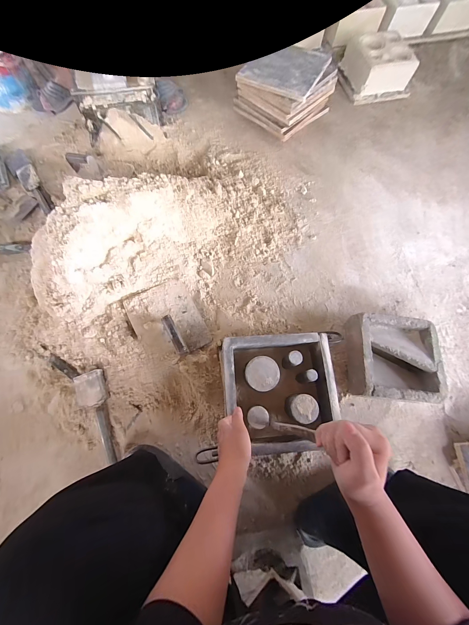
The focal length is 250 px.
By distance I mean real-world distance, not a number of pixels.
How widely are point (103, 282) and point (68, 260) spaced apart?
0.310 feet

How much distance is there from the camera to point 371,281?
0.75 meters

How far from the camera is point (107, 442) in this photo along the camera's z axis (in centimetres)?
58.3

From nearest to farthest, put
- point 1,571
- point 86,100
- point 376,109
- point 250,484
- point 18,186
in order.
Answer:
point 1,571 → point 250,484 → point 86,100 → point 18,186 → point 376,109

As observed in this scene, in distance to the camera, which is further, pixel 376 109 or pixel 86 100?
pixel 376 109

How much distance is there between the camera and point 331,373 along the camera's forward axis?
55.1 cm

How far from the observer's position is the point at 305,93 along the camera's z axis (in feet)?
2.50

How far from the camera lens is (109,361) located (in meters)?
0.61

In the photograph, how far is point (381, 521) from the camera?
26.5cm

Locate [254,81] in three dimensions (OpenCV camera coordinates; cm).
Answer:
(6.1, -71.9, 78.4)

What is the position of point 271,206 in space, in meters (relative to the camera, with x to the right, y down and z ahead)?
(0.120, -0.338, 0.804)

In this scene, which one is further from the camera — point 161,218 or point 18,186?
point 18,186

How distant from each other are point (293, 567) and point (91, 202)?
845 mm

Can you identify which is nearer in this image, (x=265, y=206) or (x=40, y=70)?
(x=265, y=206)

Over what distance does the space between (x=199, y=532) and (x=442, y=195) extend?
108.6 centimetres

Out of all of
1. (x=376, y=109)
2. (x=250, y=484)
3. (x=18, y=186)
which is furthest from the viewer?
(x=376, y=109)

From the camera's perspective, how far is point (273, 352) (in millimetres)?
620

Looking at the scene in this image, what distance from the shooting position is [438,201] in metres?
0.80

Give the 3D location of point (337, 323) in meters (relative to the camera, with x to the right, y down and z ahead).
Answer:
(0.290, 0.030, 0.710)

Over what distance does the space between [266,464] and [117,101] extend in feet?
3.50

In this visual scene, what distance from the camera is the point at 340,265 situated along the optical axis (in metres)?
0.75

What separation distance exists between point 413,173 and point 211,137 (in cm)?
70.1

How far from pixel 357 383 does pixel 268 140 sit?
0.84 m
